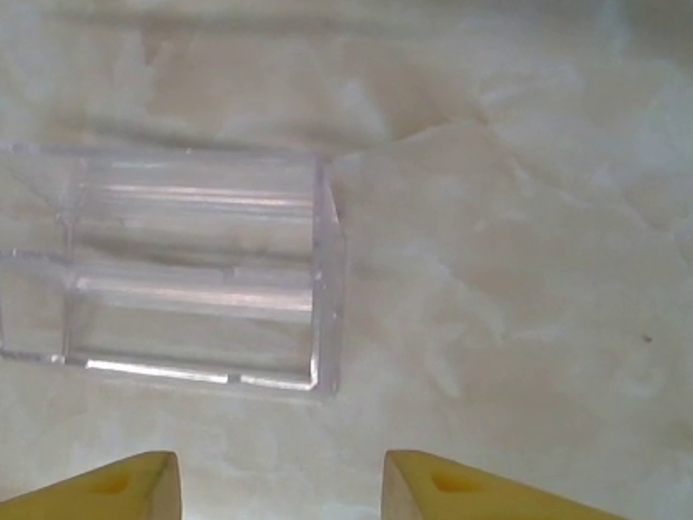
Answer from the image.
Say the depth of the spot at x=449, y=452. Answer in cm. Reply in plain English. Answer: The distance from the camera to the spot at x=449, y=452 is 23 cm.
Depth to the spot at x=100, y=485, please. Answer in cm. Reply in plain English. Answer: The distance between the lens and the spot at x=100, y=485 is 8 cm.
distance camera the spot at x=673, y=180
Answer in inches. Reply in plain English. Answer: In this image, the depth of the spot at x=673, y=180 is roughly 9 in.
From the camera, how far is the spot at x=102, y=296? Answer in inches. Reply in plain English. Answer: The spot at x=102, y=296 lies at roughly 9 in from the camera.
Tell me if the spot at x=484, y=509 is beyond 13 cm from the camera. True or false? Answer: False
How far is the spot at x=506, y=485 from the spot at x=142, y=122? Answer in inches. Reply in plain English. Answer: The Euclidean distance from the spot at x=506, y=485 to the spot at x=142, y=122 measures 8 in.
